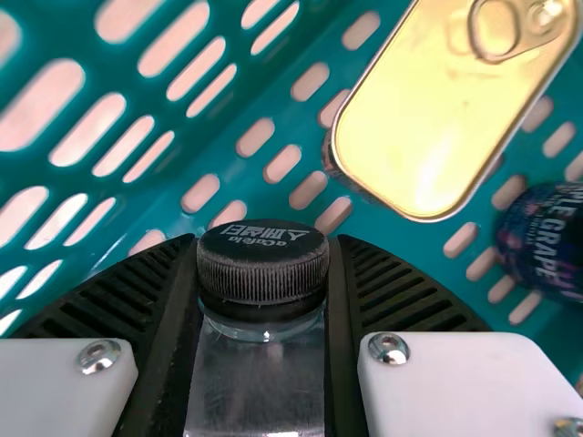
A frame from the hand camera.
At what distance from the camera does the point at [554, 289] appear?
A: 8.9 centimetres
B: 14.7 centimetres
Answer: B
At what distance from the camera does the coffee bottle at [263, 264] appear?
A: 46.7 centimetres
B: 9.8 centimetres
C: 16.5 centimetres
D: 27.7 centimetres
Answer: B
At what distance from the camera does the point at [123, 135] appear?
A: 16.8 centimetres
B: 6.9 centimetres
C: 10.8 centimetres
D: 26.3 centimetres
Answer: C
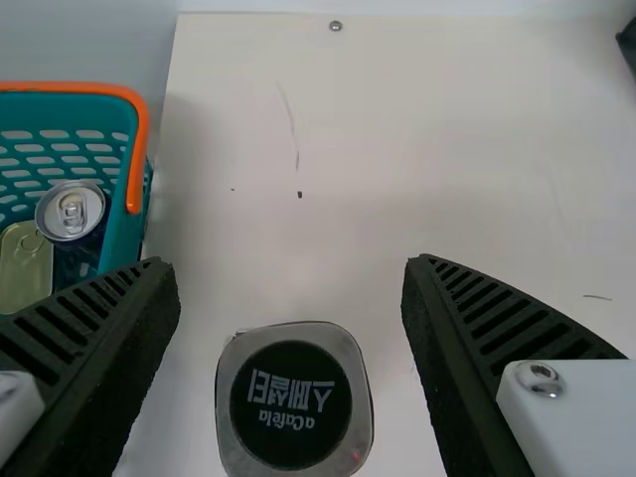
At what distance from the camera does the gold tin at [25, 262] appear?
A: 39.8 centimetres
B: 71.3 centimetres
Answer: A
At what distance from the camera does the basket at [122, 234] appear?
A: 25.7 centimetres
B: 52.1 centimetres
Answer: A
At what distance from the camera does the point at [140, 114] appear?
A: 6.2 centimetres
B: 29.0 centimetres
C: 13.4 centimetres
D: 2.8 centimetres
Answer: B
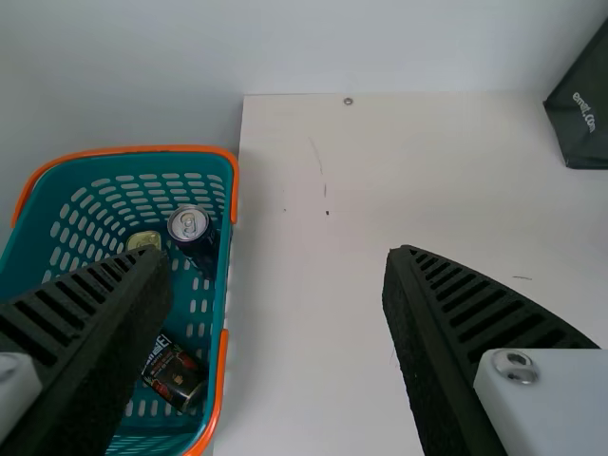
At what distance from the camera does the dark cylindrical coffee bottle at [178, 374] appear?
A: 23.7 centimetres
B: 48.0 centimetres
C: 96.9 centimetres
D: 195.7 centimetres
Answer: B
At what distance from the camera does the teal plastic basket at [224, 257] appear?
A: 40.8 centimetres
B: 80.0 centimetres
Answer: A
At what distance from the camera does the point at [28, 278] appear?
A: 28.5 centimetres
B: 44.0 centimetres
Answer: B
